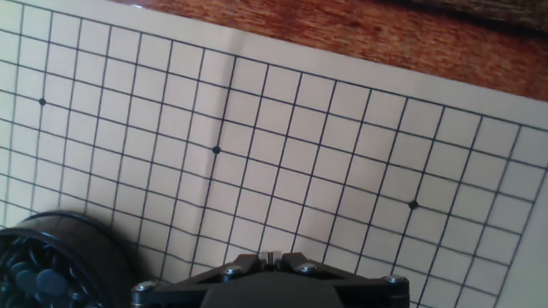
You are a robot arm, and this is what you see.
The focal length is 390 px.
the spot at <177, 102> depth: 28.1 centimeters
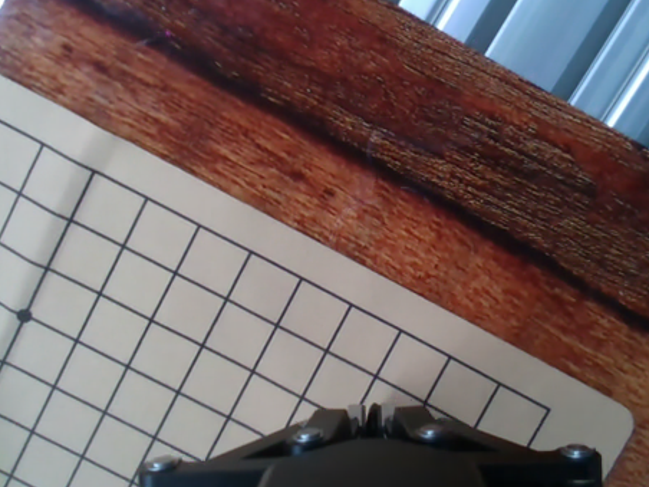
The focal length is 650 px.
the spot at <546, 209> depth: 26.1 centimeters
